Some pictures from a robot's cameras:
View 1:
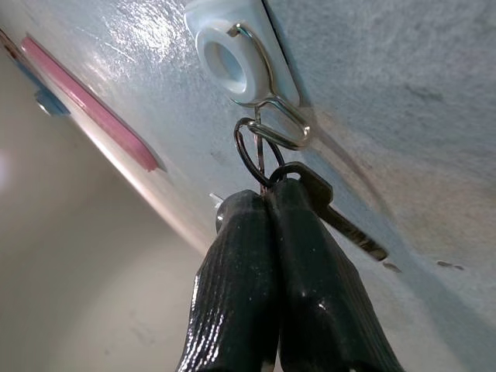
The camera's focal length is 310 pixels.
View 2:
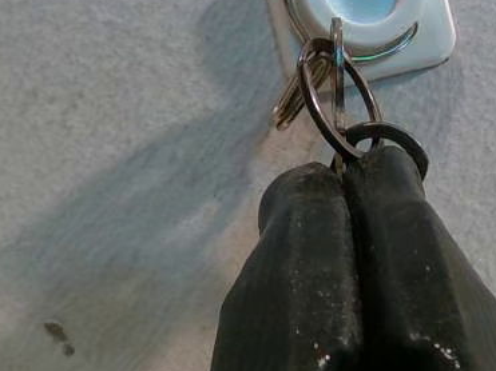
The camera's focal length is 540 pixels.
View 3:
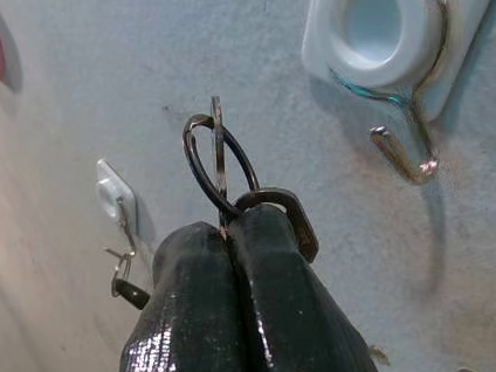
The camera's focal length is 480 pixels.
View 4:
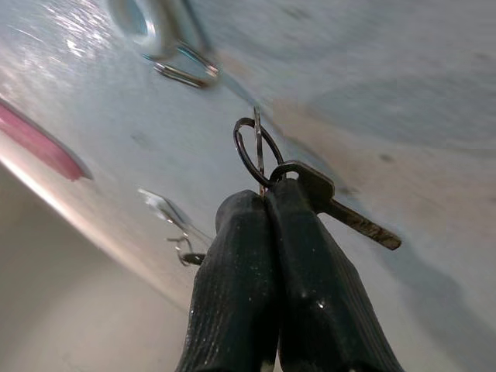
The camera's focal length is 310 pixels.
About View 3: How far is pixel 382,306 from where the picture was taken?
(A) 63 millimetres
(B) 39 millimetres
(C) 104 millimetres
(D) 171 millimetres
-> (D)
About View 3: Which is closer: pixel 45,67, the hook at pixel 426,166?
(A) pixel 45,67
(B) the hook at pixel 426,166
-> (B)
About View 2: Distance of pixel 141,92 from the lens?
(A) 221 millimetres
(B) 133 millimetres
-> (B)
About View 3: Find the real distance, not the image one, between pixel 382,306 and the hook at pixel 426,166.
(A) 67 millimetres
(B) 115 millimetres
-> (A)
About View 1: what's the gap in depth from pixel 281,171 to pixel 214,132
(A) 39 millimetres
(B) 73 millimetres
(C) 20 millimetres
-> (B)
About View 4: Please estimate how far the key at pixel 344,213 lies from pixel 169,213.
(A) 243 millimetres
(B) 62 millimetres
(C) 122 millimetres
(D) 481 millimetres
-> (A)
